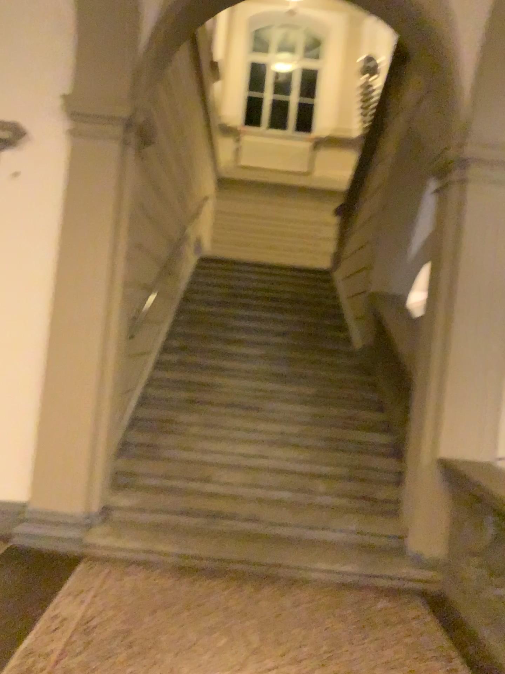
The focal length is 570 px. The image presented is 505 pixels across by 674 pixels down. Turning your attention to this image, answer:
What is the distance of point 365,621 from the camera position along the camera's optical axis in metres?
3.22

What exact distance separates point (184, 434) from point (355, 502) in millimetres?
1576

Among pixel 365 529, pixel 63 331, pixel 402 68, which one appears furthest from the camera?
pixel 402 68

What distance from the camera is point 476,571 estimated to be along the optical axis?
322 cm

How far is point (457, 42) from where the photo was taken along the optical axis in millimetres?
3740

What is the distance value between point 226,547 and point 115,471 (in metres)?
1.14

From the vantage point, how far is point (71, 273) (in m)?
3.77

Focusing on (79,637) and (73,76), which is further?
(73,76)

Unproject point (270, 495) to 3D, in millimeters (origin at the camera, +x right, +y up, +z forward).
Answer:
(147, -1248, 4270)

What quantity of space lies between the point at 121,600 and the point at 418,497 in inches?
79.9

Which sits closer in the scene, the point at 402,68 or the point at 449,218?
the point at 449,218

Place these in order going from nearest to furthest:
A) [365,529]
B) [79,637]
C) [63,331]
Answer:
[79,637]
[63,331]
[365,529]

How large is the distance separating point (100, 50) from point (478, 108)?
8.41ft

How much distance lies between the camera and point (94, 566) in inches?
139

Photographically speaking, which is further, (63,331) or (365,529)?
(365,529)

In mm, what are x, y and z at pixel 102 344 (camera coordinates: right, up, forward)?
(-1016, -104, 3857)

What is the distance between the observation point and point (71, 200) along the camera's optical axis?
379 centimetres

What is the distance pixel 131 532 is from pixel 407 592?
1.85 metres

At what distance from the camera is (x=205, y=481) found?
438 centimetres

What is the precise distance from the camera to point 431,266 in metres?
3.98

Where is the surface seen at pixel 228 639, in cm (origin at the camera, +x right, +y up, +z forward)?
(-11, -157, 286)

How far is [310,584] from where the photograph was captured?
3.59 metres

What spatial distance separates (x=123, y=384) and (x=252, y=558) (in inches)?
76.6
